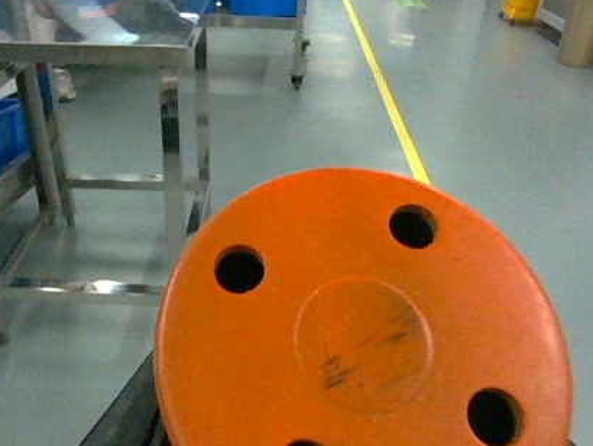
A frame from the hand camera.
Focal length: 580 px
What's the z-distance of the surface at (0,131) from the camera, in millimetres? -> Looks like 1716 millimetres.
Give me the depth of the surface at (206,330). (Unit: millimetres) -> That's 66 millimetres.
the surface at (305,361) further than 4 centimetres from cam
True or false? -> True
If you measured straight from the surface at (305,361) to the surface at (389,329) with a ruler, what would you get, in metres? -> About 0.010 metres, straight-line.
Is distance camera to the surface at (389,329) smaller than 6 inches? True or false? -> True
